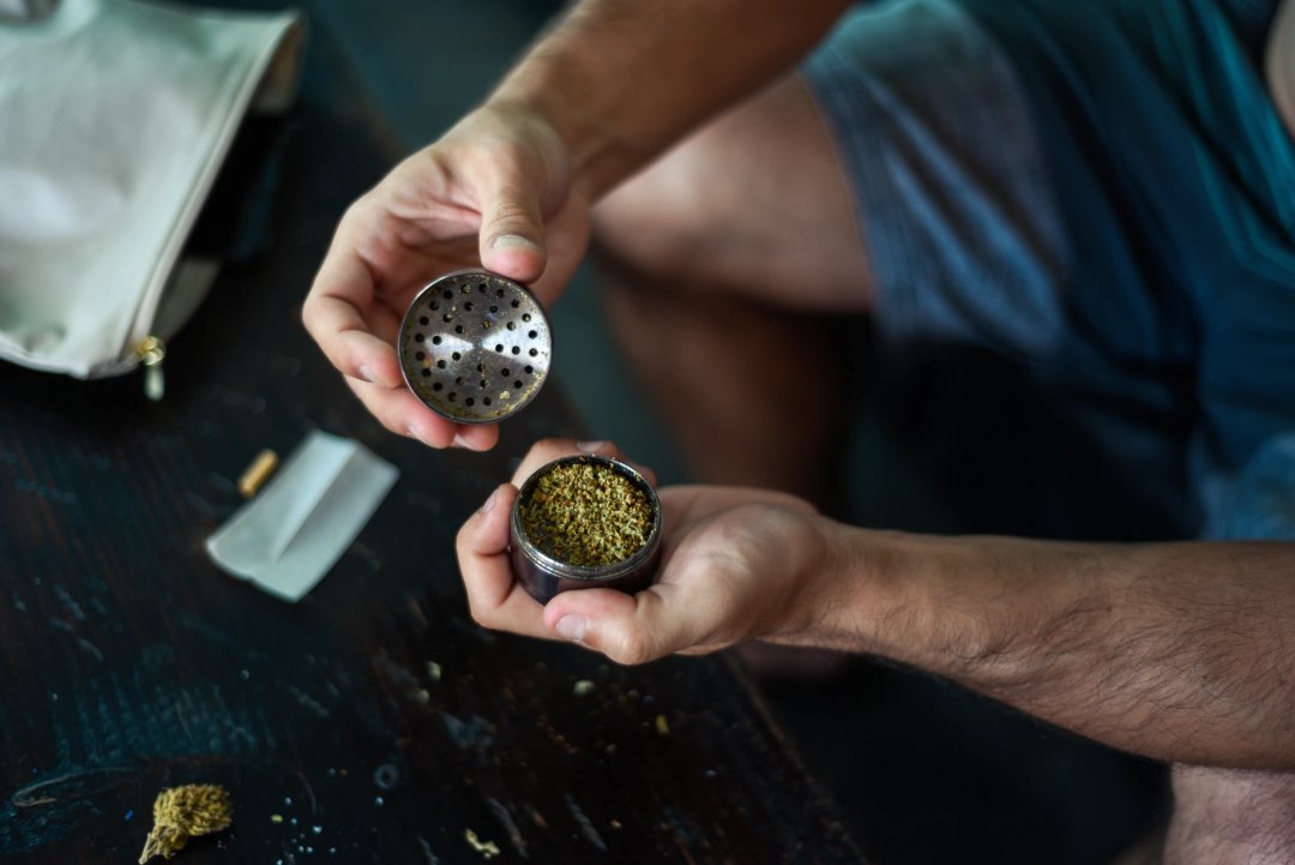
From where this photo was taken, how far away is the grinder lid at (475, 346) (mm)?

477 mm

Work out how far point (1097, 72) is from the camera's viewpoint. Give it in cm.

62.9 cm

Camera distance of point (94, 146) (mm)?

539 mm

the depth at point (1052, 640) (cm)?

49.4 cm

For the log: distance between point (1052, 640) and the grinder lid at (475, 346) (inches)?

8.8 in

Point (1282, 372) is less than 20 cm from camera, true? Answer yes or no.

no

